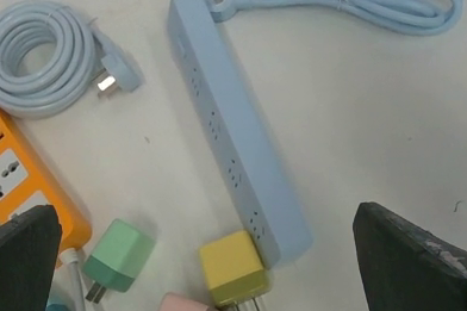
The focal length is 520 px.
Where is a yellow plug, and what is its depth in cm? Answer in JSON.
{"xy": [237, 281], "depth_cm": 35.2}
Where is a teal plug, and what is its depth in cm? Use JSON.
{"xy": [118, 257], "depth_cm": 36.4}
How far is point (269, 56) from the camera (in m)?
0.438
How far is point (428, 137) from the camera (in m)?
0.385
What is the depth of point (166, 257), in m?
0.398
